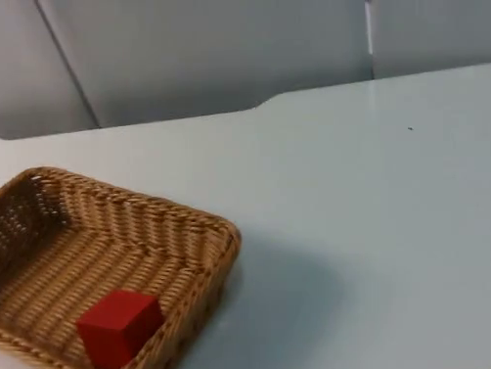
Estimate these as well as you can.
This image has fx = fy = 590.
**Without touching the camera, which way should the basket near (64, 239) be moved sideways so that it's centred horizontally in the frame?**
right

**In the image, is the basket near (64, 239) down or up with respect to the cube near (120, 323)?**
up

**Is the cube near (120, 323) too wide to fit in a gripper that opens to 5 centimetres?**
yes

